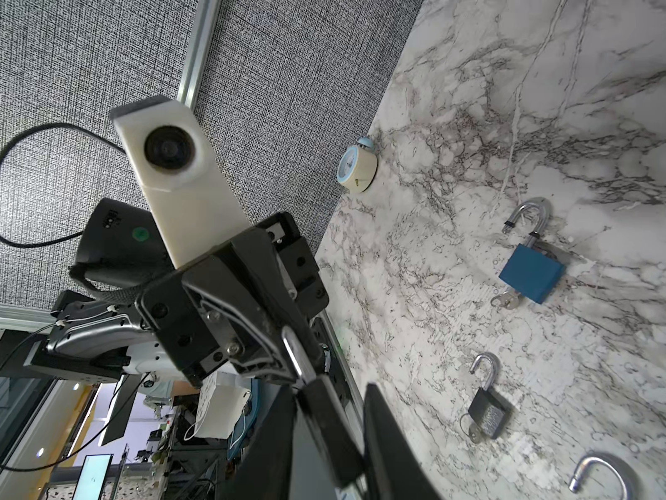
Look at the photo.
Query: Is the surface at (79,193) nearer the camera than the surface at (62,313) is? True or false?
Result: false
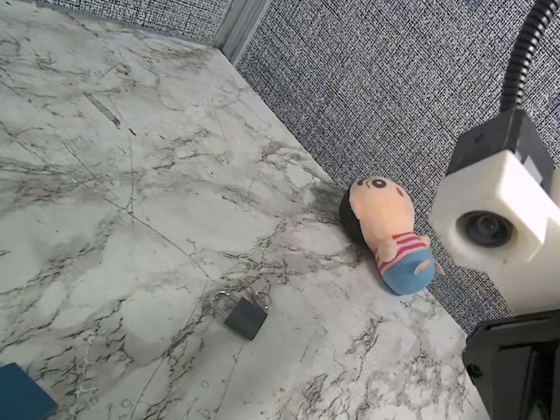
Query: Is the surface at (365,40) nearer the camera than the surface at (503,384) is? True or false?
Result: false
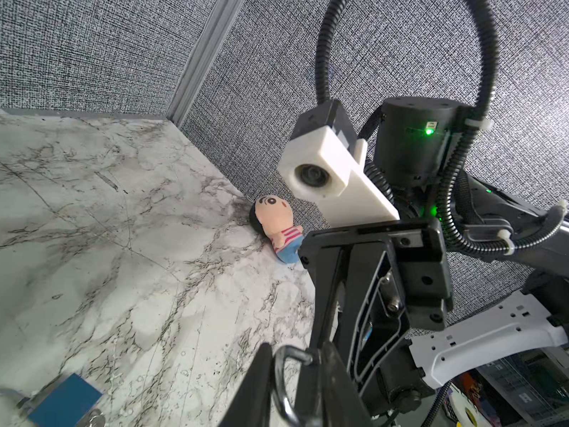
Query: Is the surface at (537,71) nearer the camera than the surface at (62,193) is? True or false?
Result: false
